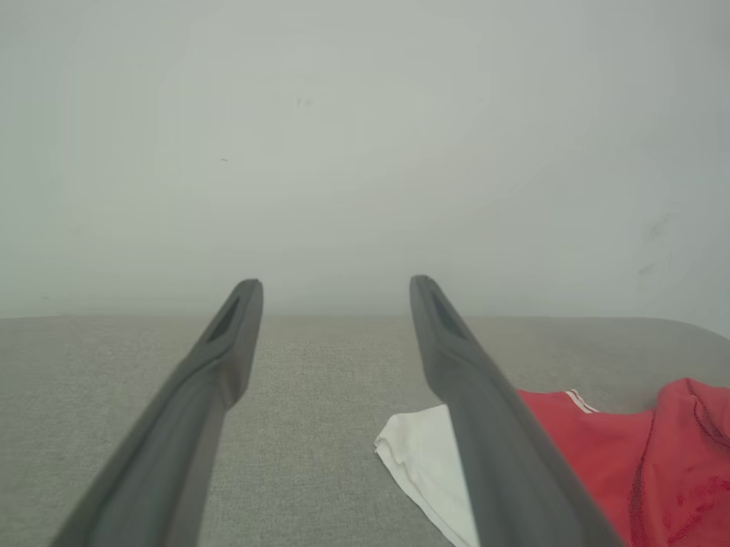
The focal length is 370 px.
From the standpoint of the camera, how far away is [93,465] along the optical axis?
24.0cm

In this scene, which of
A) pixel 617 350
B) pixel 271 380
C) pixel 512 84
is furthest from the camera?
pixel 512 84

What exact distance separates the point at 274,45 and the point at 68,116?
28.2 centimetres

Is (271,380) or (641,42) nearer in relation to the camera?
(271,380)

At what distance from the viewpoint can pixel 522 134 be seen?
0.60 meters

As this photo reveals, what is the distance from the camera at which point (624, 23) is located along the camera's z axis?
56.9 cm

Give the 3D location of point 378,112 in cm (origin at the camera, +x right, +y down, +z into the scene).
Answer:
(1.9, -23.7, 53.8)

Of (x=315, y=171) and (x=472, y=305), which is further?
(x=472, y=305)

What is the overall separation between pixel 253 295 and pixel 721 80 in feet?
3.10

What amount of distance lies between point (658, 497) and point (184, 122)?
61.5cm

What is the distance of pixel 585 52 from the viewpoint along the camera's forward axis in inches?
22.58

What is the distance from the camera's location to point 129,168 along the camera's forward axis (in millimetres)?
494

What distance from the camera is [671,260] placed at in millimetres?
802

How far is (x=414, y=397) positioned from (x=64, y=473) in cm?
26.6

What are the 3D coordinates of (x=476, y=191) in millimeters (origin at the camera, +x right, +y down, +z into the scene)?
(187, -138, 629)

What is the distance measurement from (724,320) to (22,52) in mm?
1485

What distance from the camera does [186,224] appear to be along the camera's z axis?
21.34 inches

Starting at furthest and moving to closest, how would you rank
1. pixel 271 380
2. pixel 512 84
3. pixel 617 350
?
pixel 512 84
pixel 617 350
pixel 271 380

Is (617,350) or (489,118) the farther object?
(489,118)

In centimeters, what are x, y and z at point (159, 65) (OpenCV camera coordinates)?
(-26.3, -26.7, 45.4)

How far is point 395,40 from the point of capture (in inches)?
19.91

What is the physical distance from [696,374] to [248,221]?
0.62 m

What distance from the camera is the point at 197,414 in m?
0.07
